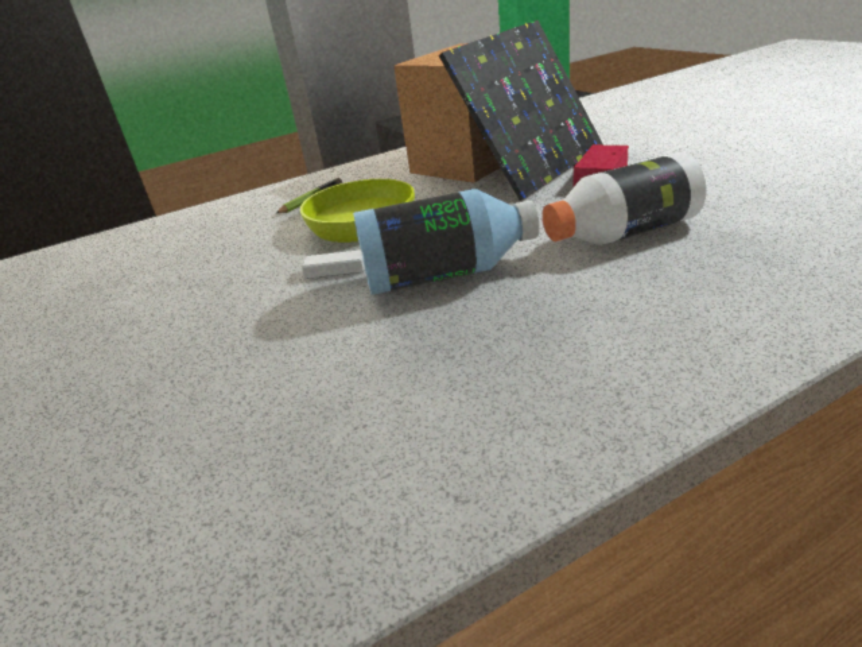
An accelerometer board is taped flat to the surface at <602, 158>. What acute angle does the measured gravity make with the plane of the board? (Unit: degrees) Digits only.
90

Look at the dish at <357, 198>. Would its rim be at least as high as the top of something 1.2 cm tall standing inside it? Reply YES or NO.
YES

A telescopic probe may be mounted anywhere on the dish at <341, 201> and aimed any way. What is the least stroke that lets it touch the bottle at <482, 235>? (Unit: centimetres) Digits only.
5.8

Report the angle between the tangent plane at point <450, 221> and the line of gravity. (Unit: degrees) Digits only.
44

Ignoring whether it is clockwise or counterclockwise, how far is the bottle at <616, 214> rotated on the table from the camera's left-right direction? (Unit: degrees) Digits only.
21

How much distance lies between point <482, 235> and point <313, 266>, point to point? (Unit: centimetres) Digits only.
15.1

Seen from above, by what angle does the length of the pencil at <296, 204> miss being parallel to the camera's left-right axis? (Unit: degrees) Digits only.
54

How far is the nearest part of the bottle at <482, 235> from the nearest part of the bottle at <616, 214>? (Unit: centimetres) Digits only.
1.1

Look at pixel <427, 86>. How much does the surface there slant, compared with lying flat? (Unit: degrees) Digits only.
90

